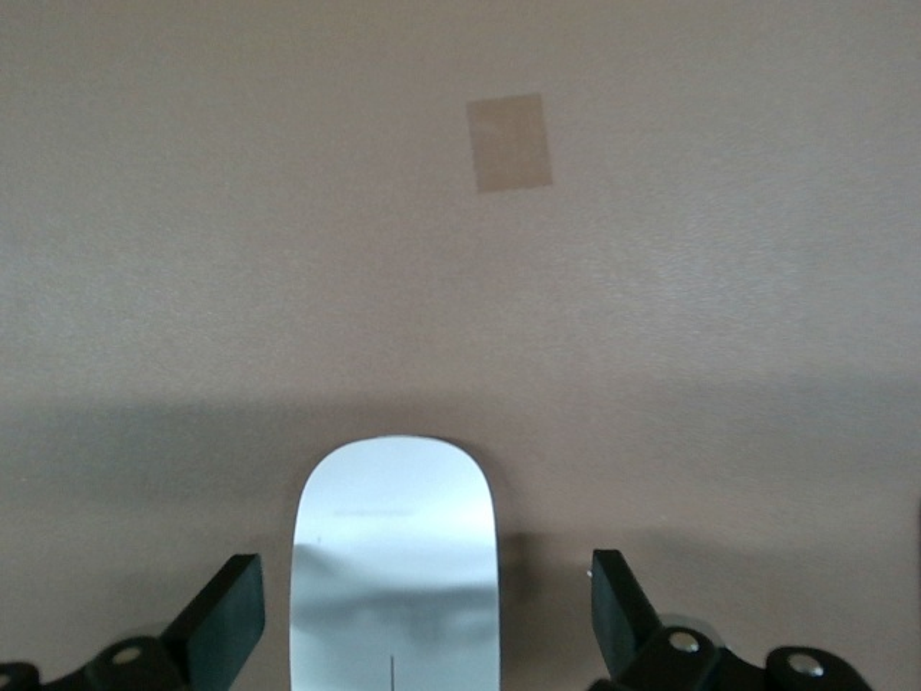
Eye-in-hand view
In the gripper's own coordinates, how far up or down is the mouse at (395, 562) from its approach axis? 0.5 cm up.
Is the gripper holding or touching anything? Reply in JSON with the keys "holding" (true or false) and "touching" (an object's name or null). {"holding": false, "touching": null}
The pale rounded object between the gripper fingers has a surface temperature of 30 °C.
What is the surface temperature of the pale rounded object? The pale rounded object has a surface temperature of 30 °C.
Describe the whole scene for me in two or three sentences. A plain, brownish-beige surface fills most of the view, with a small, slightly darker tan square toward the top. At the bottom, a smooth, pale object with a rounded end sits between two black gripper fingers. Soft shadows fall across the lower part of the surface.
